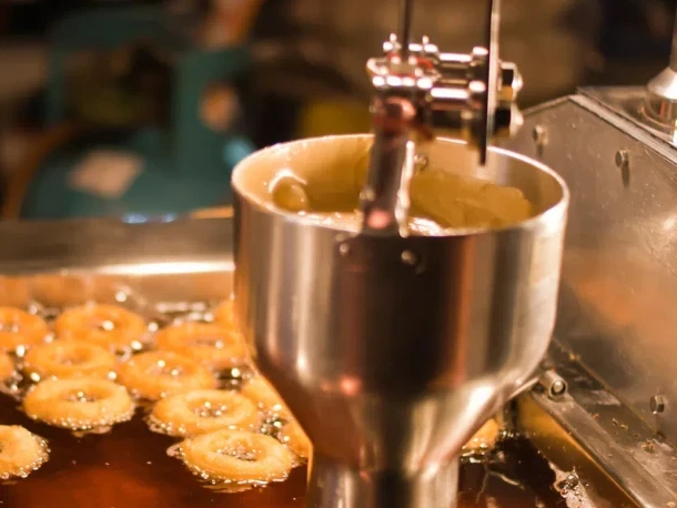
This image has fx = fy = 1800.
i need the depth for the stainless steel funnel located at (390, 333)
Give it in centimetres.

Roughly 92.5 centimetres.

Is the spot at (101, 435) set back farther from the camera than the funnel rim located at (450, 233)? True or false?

True.

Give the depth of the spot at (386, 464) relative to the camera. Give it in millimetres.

Roughly 983 millimetres.

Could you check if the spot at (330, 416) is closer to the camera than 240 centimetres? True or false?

True.

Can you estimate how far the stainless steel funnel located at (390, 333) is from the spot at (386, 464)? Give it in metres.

Roughly 0.092 metres.

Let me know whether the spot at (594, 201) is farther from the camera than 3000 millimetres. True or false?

False.

